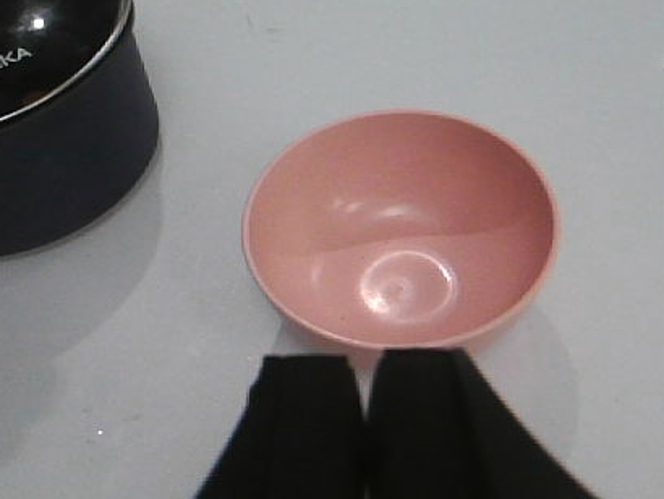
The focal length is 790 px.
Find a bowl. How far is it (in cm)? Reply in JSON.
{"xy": [404, 229], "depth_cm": 40.6}
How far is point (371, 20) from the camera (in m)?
0.552
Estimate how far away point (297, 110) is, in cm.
49.3
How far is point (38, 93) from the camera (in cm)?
41.7
